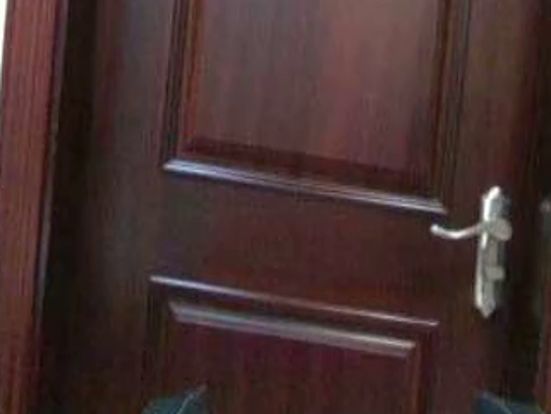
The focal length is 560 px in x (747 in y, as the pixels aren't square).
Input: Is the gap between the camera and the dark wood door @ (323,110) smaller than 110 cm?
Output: yes
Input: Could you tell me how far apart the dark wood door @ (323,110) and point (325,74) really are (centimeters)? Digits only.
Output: 4.0
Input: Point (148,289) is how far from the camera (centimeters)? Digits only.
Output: 84.5
